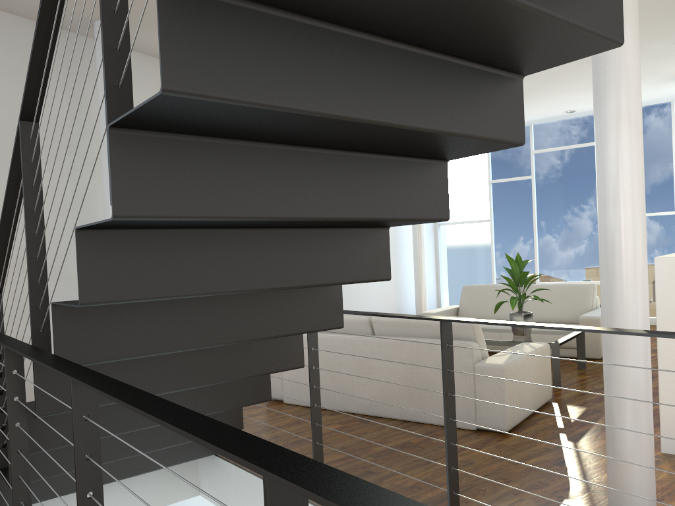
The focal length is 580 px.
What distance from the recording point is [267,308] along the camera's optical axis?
1820 mm

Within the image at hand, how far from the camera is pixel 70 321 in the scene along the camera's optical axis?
57.4 inches

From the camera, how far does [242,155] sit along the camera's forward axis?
1.22 metres

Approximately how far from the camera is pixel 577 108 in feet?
20.9

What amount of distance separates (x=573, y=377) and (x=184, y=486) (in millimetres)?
2653

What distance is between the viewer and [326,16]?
1015mm

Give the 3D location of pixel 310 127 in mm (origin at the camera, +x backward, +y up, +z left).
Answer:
(-1125, 271, 53)

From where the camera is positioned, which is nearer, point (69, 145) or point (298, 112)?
point (298, 112)

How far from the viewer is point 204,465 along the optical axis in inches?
115

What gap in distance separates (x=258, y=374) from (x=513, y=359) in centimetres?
148

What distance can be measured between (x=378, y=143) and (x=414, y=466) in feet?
5.37

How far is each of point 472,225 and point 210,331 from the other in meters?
6.34

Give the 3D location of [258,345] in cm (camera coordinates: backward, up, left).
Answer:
(-208, -28, 28)

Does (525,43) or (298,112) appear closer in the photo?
(298,112)

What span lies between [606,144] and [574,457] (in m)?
1.35

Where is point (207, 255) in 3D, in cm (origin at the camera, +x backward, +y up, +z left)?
(-143, 3, 32)

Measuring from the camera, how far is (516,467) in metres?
2.43

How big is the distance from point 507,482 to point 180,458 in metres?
1.43

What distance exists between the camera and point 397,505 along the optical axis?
1.53ft

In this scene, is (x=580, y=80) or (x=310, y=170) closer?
(x=310, y=170)

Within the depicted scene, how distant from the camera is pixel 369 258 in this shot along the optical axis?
1762mm

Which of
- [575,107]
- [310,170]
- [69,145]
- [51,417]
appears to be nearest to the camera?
[310,170]

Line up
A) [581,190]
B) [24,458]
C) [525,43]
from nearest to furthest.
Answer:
[525,43] → [24,458] → [581,190]
